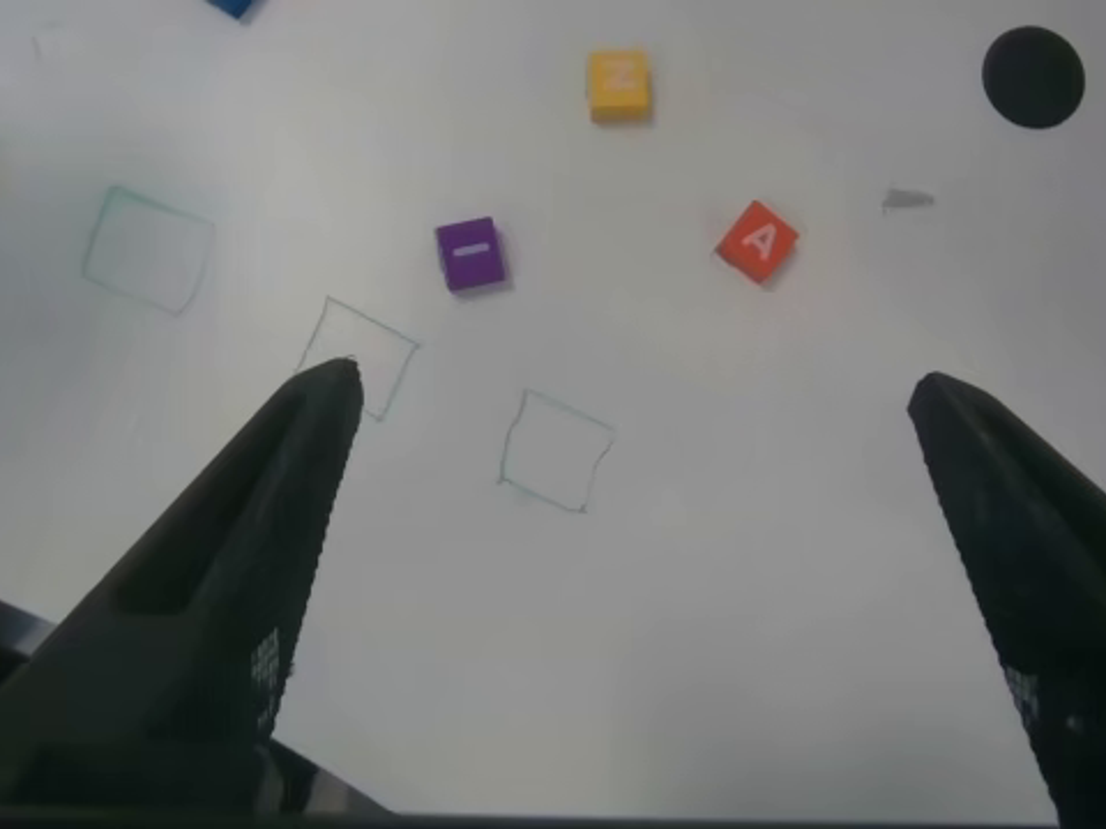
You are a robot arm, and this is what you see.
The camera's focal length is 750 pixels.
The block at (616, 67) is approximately 3.1 cm in width.
